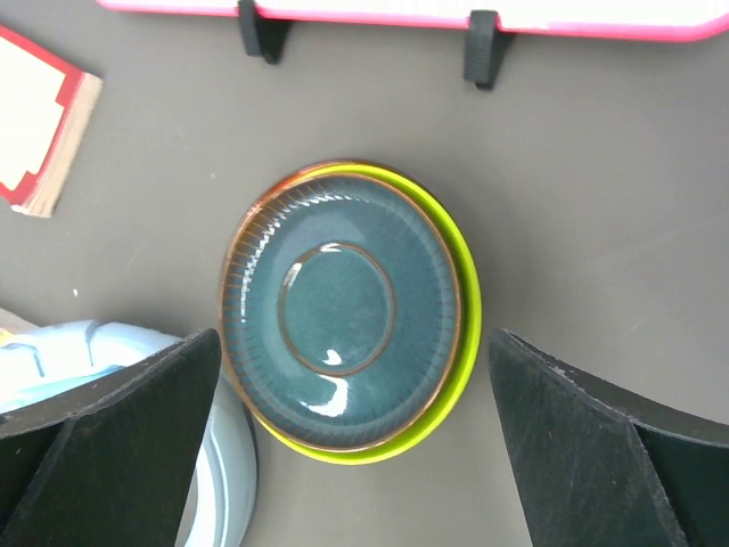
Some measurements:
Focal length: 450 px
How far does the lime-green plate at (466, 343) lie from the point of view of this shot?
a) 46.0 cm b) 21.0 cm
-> b
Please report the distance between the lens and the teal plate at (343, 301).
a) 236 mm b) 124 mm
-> a
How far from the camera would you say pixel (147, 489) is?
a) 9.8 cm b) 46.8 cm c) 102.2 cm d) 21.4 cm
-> a
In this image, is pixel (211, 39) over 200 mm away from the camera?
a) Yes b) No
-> a
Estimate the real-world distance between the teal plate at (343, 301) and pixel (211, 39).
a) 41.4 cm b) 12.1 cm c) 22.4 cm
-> c
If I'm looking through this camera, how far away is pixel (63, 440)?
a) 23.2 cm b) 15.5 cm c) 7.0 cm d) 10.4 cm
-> c
